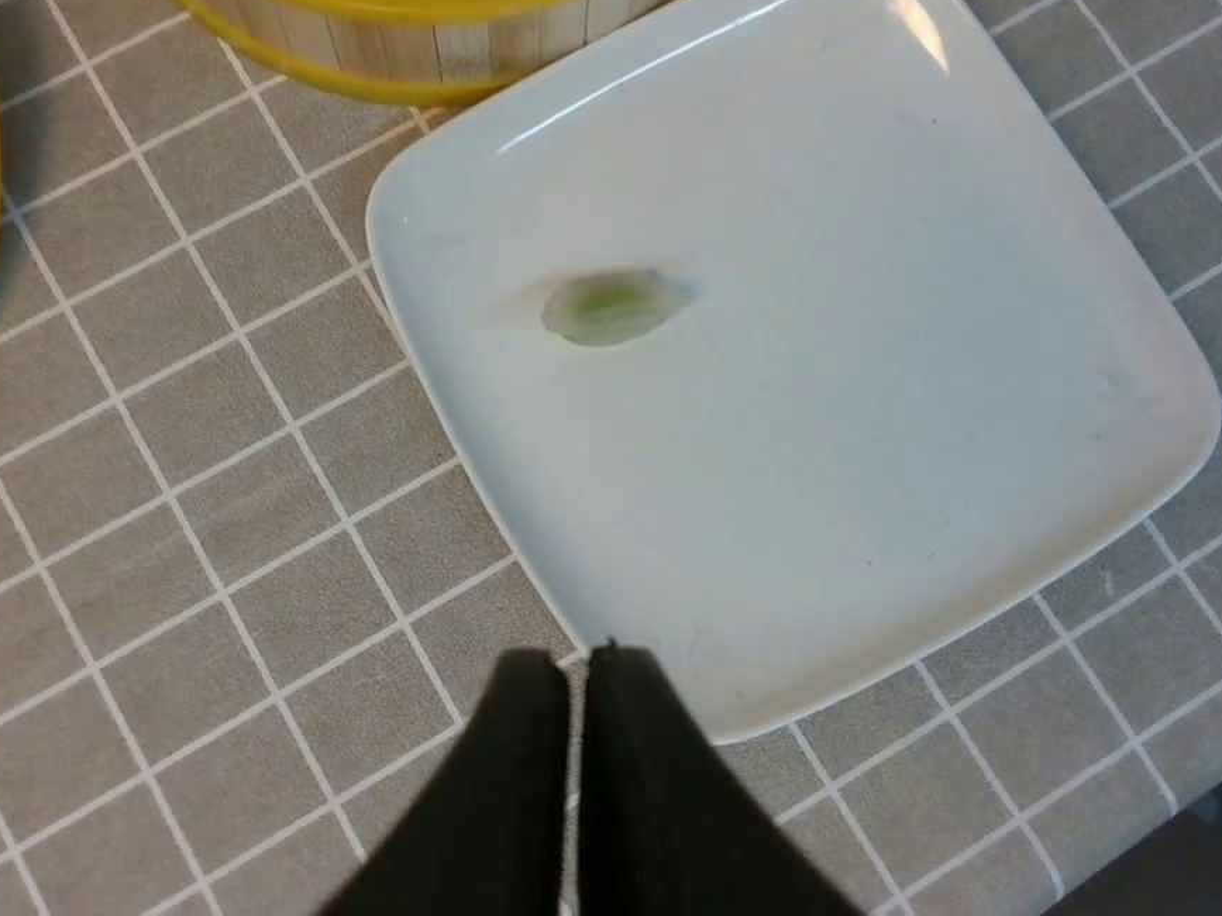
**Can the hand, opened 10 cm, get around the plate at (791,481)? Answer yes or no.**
No

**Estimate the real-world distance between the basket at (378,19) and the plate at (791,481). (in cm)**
20.5

